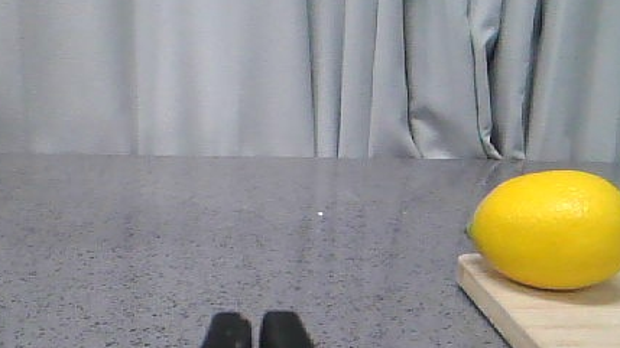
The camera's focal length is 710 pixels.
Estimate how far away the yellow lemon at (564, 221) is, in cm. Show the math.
True span: about 7.4 cm
Edge pixels: (508, 277), (606, 180)
Span in pixels = sqrt((606 - 508)^2 + (277 - 180)^2) = 138 px
Distance = focal length * true span / span in pixels = 710 * 7.4 / 138 = 38.1 cm
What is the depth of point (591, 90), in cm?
80.4
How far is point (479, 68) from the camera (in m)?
0.752
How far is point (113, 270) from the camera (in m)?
0.470
